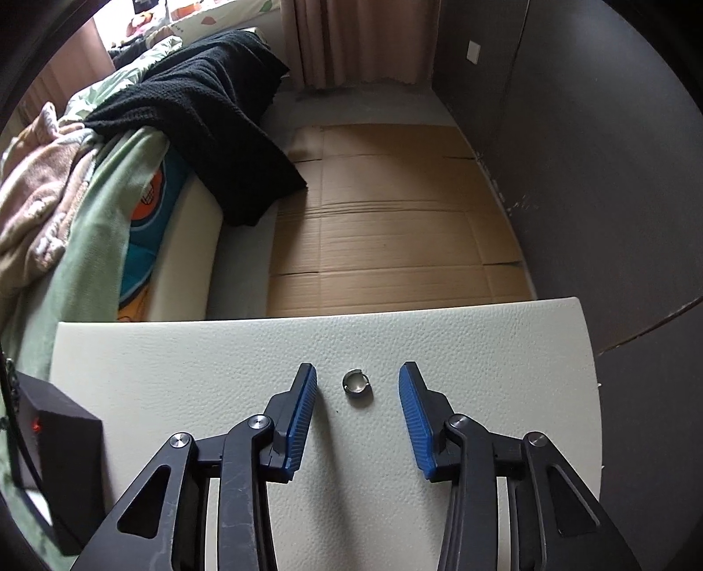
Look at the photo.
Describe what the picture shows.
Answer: An open black gripper with blue finger pads is over a white textured surface with a small ring-shaped object on it, with flattened cardboard on the floor beyond, a bed covered in blankets on the left and a dark panel on the right.
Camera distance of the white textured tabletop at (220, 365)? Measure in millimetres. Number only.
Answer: 130
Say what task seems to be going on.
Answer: The gripper seems to be lining up to pick up a small metallic ring-shaped object from a white textured surface.
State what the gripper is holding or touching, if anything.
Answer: The gripper is open and isn't holding anything.
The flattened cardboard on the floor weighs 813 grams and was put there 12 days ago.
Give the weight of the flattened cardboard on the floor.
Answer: The flattened cardboard weighs 813 grams.
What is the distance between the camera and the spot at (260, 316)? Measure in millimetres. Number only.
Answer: 615
